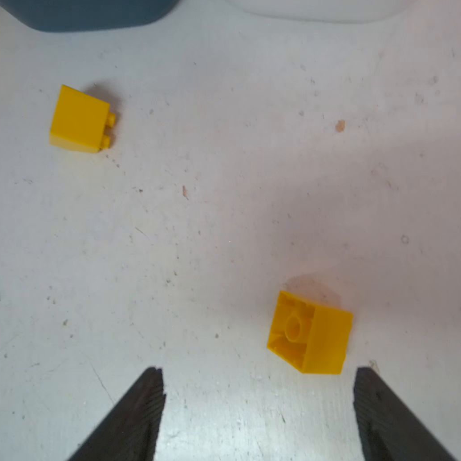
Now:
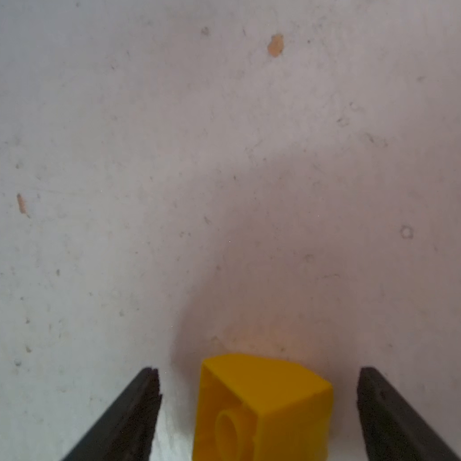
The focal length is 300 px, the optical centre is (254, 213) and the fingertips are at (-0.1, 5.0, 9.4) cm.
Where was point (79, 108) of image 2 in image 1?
[225, 144]
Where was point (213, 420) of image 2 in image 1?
[284, 321]
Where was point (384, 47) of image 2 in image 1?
[402, 135]
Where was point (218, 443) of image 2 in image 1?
[286, 332]
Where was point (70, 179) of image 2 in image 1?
[214, 182]
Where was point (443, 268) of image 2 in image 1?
[424, 263]
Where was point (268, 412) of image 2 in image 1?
[321, 306]
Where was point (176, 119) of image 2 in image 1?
[278, 158]
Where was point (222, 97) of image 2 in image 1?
[306, 150]
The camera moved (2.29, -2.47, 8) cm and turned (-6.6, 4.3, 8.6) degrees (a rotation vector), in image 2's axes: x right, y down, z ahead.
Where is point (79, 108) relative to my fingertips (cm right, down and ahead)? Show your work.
Same point in image 1: (225, 144)
Lens distortion: small
With the camera's turn undone = (225, 144) rotated by (6.6, -4.3, -8.6) degrees = (188, 113)
Shift in x = 188 - 79 = 109 px
Pixels from centre = 188 - 254 = -66 px
Depth = (focal length · move right - pixels from centre · move ahead) / shift = (300 · 2.29 - (-66) · 8) / 109 = (687 - (-528)) / 109 = 1215 / 109 = 11.1 cm
Right of the camera ≈ -6.4 cm
Down from the camera ≈ -3.7 cm
From the fingertips = (right, down, depth) - fingertips = (-6.4, -3.7, 11.1) - (-0.1, 5.0, 9.4) = (-6.3, -8.7, 1.7) cm
Between the fingers? no
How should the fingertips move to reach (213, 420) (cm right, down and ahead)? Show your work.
Same point in image 1: (284, 321)
Lens distortion: small
With the camera's turn undone = (284, 321) rotated by (6.6, -4.3, -8.6) degrees = (273, 279)
Shift in y = 279 - 420 = -141 px
Pixels from centre = 279 - 213 = 66 px
Depth = (focal length · move down - pixels from centre · move ahead) / shift = (300 · (-2.47) - 66 · 8) / (-141) = (-741 - 528) / (-141) = -1269 / (-141) = 9.0 cm
Right of the camera ≈ -1.2 cm
Down from the camera ≈ 5.8 cm
From the fingertips = (right, down, depth) - fingertips = (-1.2, 5.8, 9.0) - (-0.1, 5.0, 9.4) = (-1.1, 0.8, -0.4) cm
Between the fingers? yes
